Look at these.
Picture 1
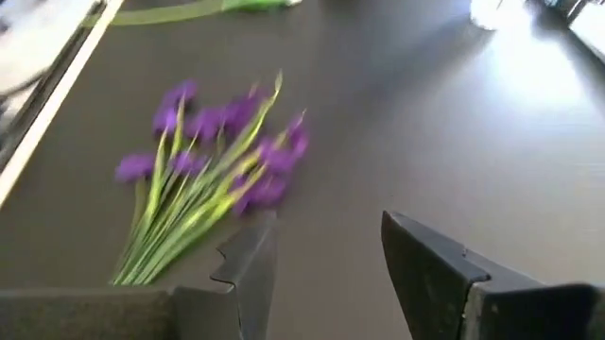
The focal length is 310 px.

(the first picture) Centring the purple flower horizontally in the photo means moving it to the right.
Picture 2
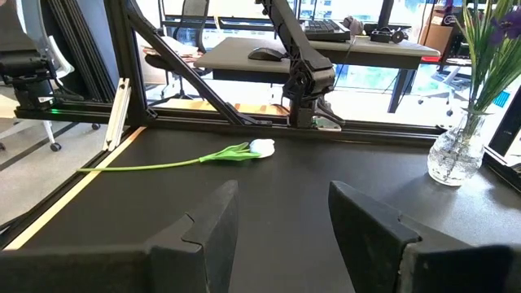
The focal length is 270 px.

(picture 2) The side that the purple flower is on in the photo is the right.
